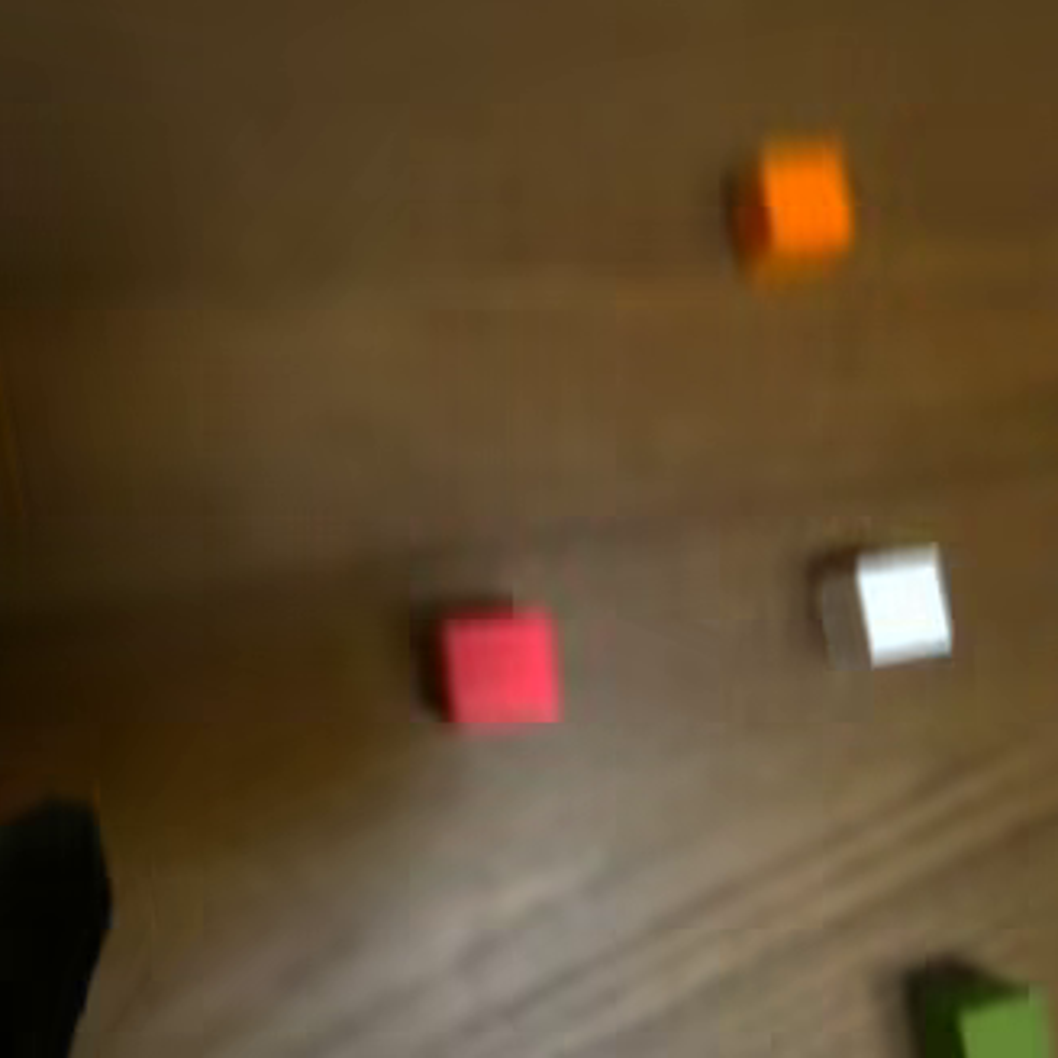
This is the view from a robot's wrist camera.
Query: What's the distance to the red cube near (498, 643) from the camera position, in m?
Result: 0.261 m
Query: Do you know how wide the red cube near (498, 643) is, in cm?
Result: 2.8 cm
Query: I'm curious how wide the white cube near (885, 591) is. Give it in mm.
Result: 33 mm
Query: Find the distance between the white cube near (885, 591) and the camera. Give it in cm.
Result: 29.1 cm
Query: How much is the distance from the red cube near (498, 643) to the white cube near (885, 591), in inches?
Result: 4.3 in
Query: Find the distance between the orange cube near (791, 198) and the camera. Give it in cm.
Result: 30.8 cm
